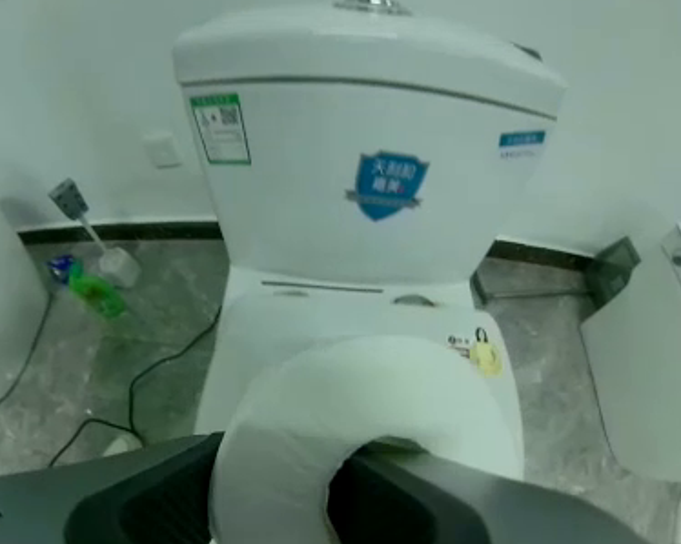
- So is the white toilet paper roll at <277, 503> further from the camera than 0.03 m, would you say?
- yes
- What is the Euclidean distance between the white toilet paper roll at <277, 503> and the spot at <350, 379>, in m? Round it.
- 0.04 m
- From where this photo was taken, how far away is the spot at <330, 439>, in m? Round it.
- 0.07 m
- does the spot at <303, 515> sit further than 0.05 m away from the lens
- yes
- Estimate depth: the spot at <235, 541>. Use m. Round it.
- 0.06 m
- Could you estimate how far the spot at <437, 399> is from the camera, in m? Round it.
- 0.08 m
